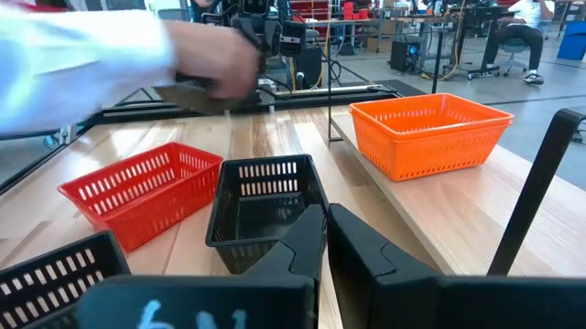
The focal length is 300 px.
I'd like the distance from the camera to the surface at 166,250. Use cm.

Approximately 32.7 cm.

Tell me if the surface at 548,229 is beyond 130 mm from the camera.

yes

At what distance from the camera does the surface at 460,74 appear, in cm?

375.2 cm from the camera.

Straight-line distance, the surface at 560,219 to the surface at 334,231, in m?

About 0.359 m, straight-line.

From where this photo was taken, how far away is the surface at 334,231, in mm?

Approximately 84 mm.

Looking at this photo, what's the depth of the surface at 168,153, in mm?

It's 463 mm away.

